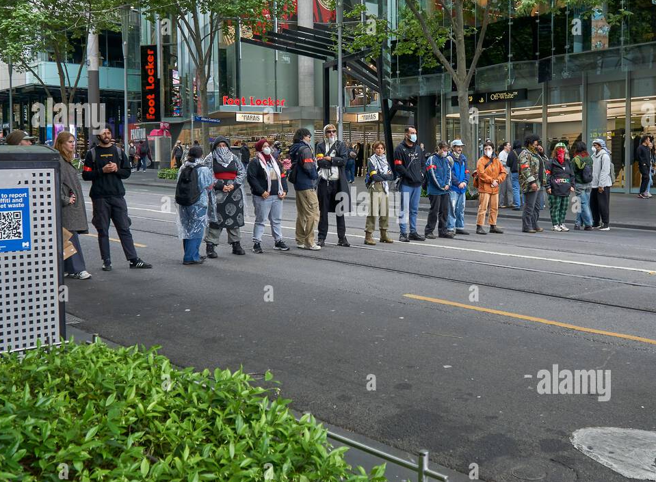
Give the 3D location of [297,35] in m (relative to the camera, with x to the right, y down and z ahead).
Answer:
(-1.30, -8.74, 35.95)

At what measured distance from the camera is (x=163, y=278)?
11.5m

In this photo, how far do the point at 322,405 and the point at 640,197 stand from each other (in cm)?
2465

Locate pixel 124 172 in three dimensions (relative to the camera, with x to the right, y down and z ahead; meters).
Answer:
(-2.98, -1.00, 12.52)

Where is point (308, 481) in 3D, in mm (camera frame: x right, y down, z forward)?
(-79, 970, 3408)

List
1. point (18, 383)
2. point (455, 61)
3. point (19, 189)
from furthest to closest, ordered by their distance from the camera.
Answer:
point (455, 61)
point (19, 189)
point (18, 383)

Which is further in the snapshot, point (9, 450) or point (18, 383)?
point (18, 383)

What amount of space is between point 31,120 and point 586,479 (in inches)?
3069

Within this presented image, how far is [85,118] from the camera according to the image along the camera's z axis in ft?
238

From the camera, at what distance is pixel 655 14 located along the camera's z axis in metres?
27.2

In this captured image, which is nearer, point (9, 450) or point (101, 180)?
point (9, 450)

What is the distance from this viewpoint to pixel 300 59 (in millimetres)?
55398

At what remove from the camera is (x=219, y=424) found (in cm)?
396

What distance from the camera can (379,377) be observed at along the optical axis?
6.46 metres

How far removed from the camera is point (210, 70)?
5370 cm

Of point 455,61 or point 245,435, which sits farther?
point 455,61

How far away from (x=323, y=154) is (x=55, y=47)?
34202mm

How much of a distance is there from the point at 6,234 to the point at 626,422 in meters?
4.19

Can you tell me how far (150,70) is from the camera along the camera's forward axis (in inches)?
2274

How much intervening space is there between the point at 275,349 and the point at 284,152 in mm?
40332

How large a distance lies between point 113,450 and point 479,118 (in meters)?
33.8

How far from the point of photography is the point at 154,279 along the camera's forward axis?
11.4 m

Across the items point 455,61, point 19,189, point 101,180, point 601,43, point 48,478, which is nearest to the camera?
point 48,478
